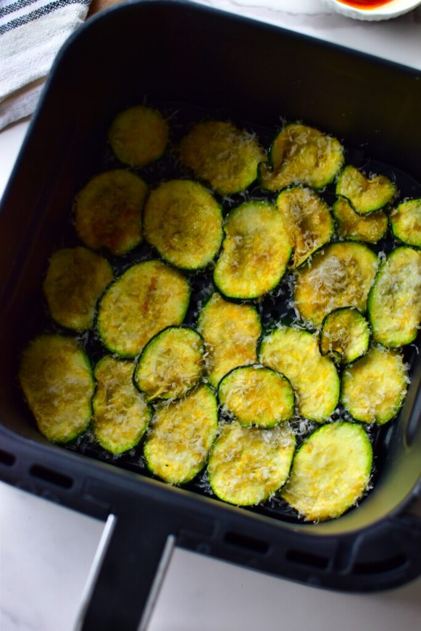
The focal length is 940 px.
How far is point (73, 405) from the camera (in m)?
0.49
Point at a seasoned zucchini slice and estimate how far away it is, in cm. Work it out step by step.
Location: (57, 386)
Edges: (48, 335), (68, 441)
Size in the image = √((68 - 48)² + (441 - 335)²) = 108 px
Physical size ≈ 5.6 cm
Distance = focal length × physical size / size in the image = 940 × 5.6 / 108 = 48.7 cm
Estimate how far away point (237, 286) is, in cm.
50.6
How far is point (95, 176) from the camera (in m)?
0.52
